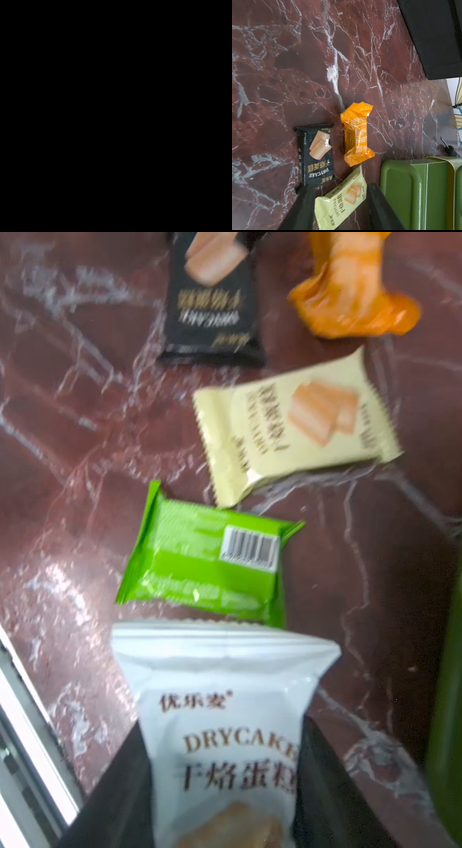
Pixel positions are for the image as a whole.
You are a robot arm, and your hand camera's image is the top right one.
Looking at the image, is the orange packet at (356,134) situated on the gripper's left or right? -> right
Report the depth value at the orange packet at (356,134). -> roughly 0.222 meters
